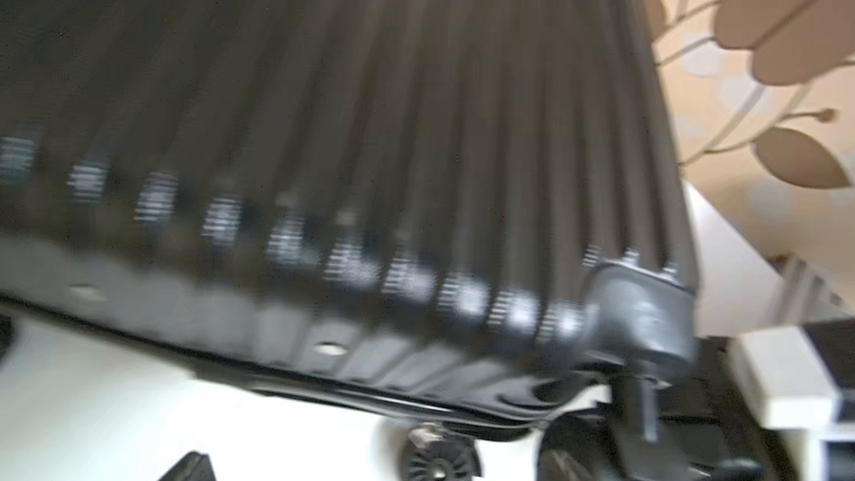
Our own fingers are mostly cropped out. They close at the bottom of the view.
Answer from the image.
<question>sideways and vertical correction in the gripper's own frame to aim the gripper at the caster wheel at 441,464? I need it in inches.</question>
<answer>Right 1.9 inches / down 6.7 inches</answer>
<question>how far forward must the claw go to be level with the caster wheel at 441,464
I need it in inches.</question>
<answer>Approx. 4.9 inches</answer>
